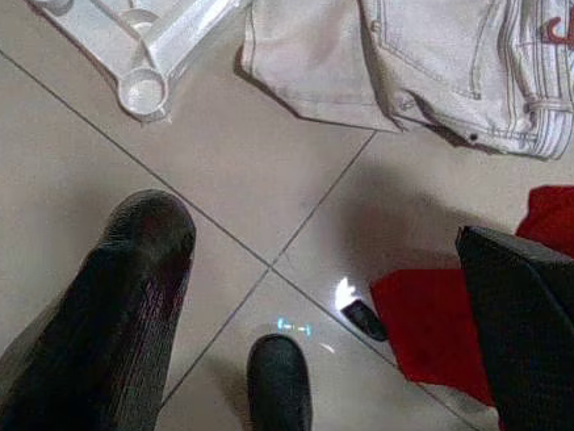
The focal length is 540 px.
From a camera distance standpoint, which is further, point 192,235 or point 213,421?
point 213,421

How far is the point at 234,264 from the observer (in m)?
0.646

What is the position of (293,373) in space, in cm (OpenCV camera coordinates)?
(0.6, 17.6, 60.4)

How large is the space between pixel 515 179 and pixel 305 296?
0.984 feet

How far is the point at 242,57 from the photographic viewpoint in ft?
2.053

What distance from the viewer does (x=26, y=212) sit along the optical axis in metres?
0.635

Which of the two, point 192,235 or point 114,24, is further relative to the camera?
point 114,24

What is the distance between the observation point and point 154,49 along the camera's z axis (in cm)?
61.3

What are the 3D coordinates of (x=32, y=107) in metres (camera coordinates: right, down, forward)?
(-0.313, -0.133, 0.638)

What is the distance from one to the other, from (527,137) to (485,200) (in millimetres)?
91

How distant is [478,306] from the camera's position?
0.323ft

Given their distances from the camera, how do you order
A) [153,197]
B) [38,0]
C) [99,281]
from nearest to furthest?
[99,281]
[153,197]
[38,0]

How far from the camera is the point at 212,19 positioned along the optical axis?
0.630 m

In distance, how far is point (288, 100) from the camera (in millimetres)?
634

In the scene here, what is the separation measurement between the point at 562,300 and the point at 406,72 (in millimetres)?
579

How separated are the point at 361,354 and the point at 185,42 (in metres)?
0.429

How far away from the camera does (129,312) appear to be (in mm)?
67

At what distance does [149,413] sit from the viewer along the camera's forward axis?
83mm

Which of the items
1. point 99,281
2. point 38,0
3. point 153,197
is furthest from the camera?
point 38,0

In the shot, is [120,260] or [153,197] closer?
[120,260]

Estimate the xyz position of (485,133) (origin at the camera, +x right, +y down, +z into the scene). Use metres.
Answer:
(0.232, -0.097, 0.620)

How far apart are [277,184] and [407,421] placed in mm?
320

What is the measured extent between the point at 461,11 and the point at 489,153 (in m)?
0.178
